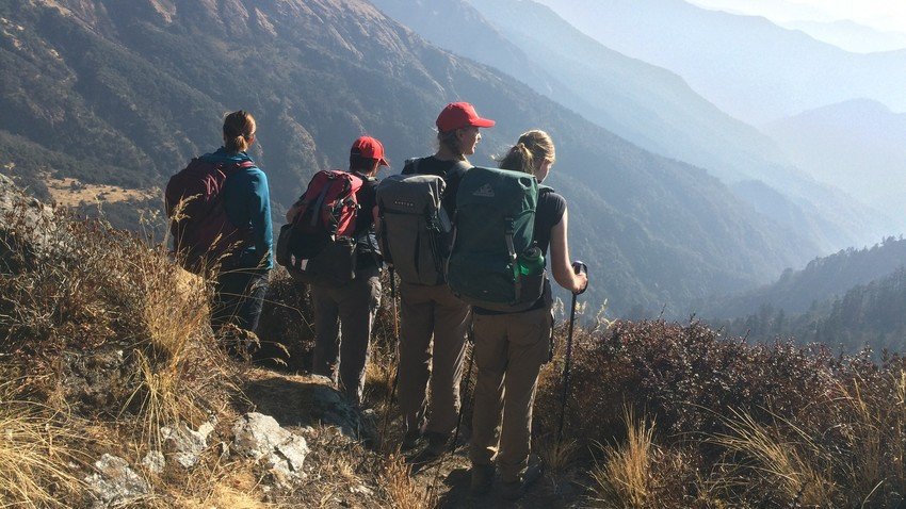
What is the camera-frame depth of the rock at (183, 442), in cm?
239.3
